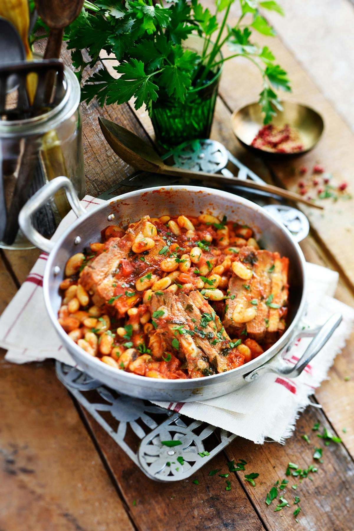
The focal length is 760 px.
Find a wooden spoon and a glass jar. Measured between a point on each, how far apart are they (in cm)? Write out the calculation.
Wooden spoon: at (157, 164), depth ≈ 85.4 cm
Glass jar: at (189, 110), depth ≈ 91.2 cm
Gap across the image ≈ 8.2 cm
Depth gap = 91.2 - 85.4 = 5.8 cm
Straight-line distance = √(gap across the image² + depth gap²) = √(8.2² + 5.8²) = 10.0 cm
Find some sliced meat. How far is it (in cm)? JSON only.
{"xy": [192, 333], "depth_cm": 71.9}
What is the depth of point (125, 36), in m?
0.766
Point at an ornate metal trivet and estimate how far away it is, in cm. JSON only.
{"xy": [146, 428], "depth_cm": 74.9}
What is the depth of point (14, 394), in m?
0.684
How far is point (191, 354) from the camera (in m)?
0.709
